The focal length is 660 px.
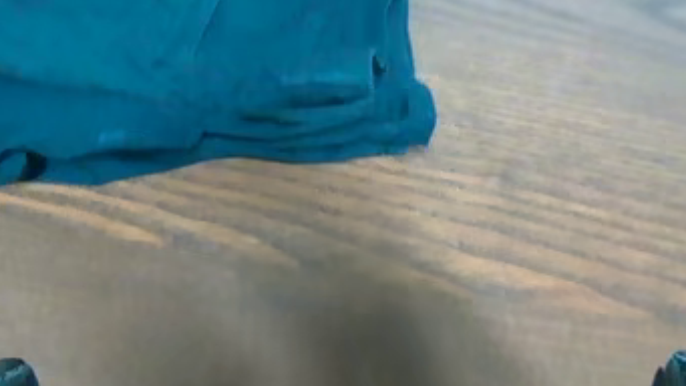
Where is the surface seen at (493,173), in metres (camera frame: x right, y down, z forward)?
(0.078, -0.010, 0.337)

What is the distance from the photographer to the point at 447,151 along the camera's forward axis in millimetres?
343

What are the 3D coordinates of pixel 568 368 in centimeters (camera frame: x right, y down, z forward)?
(9.4, 7.3, 27.4)

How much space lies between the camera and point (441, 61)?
0.388 m

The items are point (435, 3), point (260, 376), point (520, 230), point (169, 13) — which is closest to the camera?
point (260, 376)

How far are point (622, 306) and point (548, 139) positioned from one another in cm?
10.2

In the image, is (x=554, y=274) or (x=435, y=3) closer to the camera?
(x=554, y=274)

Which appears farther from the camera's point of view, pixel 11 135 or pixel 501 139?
pixel 501 139

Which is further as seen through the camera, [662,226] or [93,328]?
[662,226]

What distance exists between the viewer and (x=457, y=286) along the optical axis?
0.294m

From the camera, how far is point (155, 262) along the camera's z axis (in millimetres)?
286

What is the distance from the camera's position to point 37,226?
0.290 metres

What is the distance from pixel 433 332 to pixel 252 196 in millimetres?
105

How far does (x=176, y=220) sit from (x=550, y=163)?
0.194m

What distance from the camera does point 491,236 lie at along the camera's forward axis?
31.2 cm

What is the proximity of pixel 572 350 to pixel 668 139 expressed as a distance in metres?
0.158

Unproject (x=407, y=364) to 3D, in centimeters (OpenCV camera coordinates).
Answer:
(2.6, 7.0, 26.8)

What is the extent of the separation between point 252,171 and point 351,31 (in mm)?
97

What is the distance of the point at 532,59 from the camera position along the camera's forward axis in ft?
1.308

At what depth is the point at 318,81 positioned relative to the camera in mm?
296

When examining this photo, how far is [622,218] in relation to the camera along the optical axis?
0.328 meters

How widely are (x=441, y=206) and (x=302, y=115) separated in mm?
81

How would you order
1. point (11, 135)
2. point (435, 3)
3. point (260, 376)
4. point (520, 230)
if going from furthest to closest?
point (435, 3) → point (520, 230) → point (11, 135) → point (260, 376)
